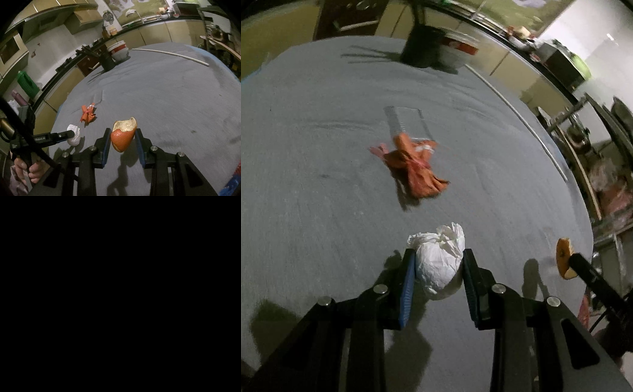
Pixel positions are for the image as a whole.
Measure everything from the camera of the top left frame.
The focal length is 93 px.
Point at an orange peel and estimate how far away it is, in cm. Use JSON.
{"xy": [123, 136], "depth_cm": 10.7}
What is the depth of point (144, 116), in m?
0.197
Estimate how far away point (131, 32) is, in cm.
109.4
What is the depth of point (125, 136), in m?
0.108
